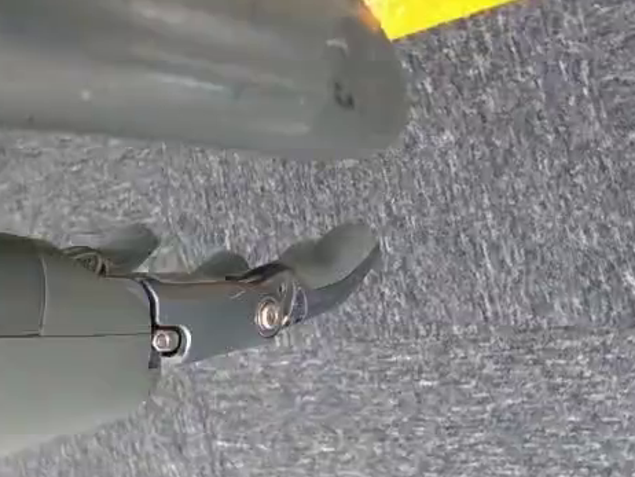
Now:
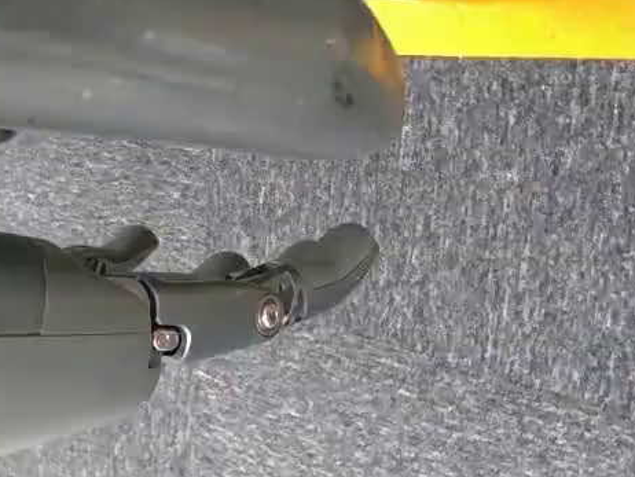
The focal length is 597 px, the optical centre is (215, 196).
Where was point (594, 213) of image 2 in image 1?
[531, 144]
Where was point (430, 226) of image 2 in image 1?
[392, 209]
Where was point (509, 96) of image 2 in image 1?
[419, 69]
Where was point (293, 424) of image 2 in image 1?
[329, 460]
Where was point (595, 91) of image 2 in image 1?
[490, 38]
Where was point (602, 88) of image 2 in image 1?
[495, 34]
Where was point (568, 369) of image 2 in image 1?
[566, 298]
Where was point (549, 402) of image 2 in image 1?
[562, 338]
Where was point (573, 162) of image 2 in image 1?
[496, 105]
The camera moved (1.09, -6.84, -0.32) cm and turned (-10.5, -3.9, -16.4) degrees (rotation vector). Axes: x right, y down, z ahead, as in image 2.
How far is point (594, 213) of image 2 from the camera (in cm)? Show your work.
Match in image 1: (531, 144)
Lens distortion: small
Corrected for the turn = (531, 144) rotated by (10.5, 3.9, 16.4) degrees = (610, 132)
Disparity in y = 132 - 213 = -81 px
Pixels from centre = 132 - 196 = -64 px
Depth = (focal length * move down - pixels from centre * move ahead) / disparity = (597 * (-6.84) - (-64) * (-0.32)) / (-81) = (-4083.48 - 20.48) / (-81) = -4103.96 / (-81) = 50.7 cm
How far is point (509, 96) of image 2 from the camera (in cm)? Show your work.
Match in image 1: (419, 69)
Lens distortion: small
Corrected for the turn = (419, 69) rotated by (10.5, 3.9, 16.4) degrees = (523, 20)
Disparity in y = 20 - 96 = -76 px
Pixels from centre = 20 - 196 = -176 px
Depth = (focal length * move down - pixels from centre * move ahead) / disparity = (597 * (-6.84) - (-176) * (-0.32)) / (-76) = (-4083.48 - 56.32) / (-76) = -4139.8 / (-76) = 54.5 cm
